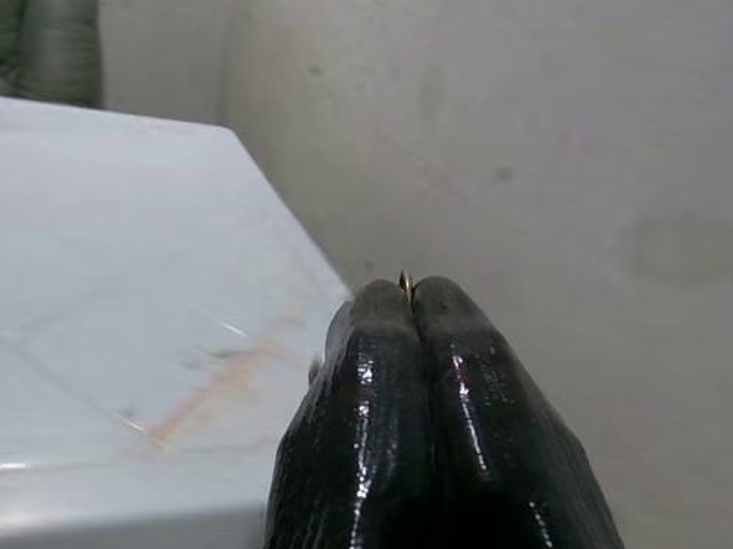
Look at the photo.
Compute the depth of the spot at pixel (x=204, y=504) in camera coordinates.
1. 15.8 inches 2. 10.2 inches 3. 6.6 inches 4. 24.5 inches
2. 10.2 inches

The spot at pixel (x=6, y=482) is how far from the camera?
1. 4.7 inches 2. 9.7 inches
2. 9.7 inches

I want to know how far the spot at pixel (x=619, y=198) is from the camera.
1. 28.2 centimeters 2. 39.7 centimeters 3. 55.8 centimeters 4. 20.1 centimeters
2. 39.7 centimeters

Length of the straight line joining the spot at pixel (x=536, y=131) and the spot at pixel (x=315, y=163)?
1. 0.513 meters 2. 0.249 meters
1. 0.513 meters

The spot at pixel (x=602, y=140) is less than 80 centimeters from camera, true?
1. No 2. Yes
2. Yes

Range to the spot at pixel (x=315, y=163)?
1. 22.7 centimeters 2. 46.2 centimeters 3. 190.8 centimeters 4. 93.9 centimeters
4. 93.9 centimeters

